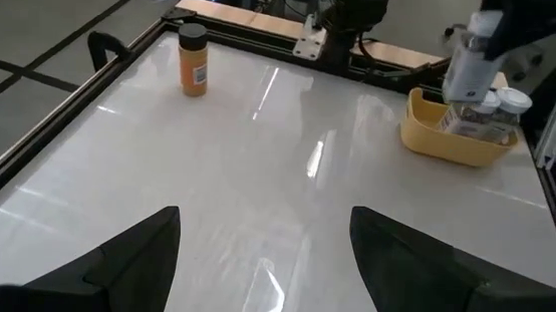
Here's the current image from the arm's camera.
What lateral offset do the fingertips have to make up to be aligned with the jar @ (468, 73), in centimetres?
27.3 centimetres right.
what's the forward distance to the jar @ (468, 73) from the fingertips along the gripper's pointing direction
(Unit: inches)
12.6 inches.
